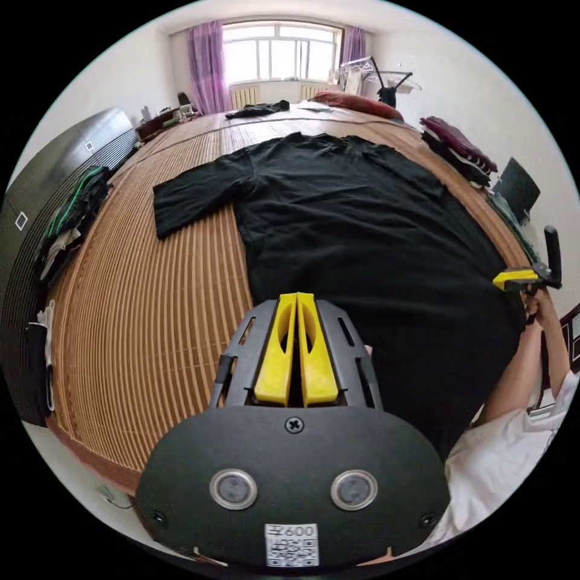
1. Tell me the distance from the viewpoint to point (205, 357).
8.2 inches
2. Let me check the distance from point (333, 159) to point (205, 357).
24.2 inches
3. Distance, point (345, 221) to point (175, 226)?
14.1 inches
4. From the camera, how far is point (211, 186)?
13.9 inches
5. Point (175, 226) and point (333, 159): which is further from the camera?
Point (333, 159)
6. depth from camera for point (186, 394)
7.3 inches
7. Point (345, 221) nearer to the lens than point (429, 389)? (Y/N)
N
